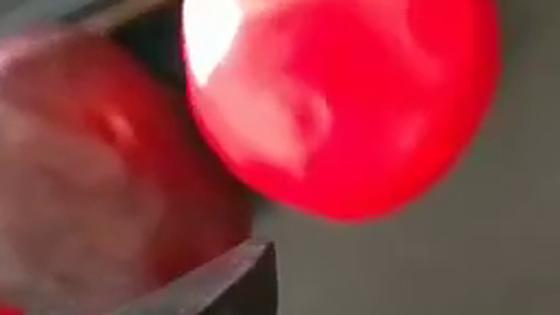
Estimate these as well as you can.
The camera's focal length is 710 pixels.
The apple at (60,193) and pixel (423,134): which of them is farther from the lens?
That would be the apple at (60,193).
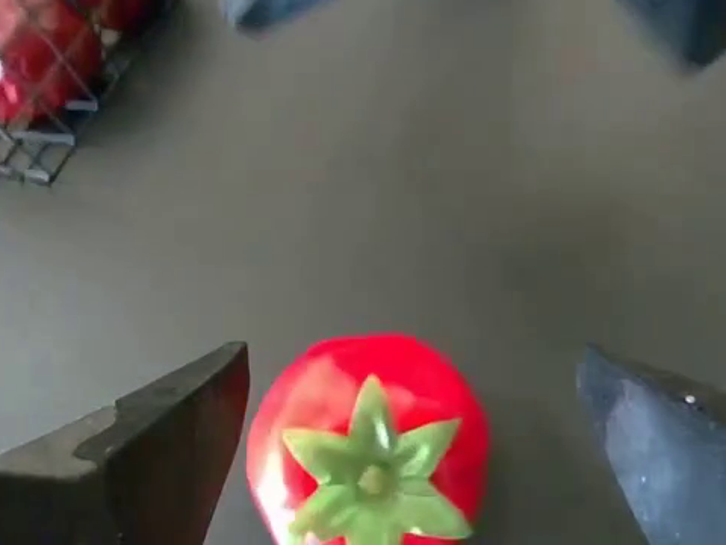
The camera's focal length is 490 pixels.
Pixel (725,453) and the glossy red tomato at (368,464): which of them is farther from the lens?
That would be the glossy red tomato at (368,464).
